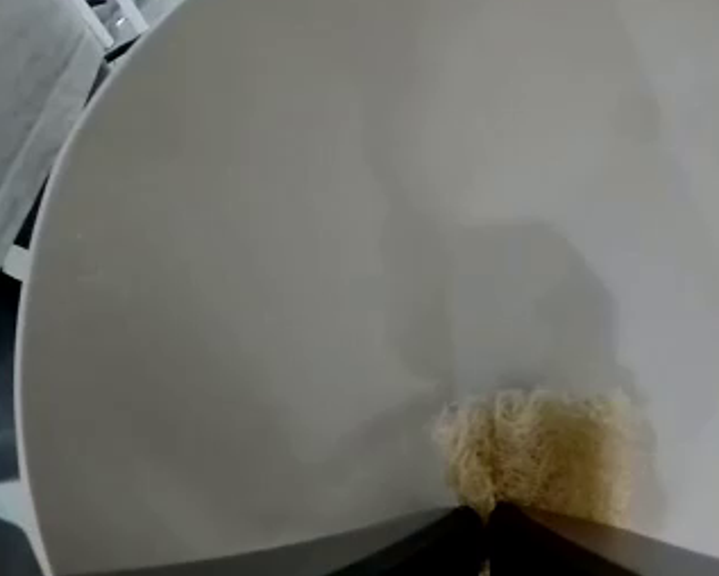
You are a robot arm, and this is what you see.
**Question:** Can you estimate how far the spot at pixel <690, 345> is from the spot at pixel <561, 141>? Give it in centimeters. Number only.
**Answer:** 7.9

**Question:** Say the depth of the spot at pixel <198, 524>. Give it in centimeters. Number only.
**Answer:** 10.9

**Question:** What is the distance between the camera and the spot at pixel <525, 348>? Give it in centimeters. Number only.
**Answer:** 9.4

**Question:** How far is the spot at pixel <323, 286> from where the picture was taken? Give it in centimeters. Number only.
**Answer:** 10.8

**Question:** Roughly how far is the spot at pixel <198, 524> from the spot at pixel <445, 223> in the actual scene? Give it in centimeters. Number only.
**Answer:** 13.4

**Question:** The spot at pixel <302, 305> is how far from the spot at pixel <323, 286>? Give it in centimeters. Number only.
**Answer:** 0.8

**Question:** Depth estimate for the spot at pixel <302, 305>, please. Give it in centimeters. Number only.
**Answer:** 10.8

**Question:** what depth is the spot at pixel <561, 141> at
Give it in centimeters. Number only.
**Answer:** 9.2

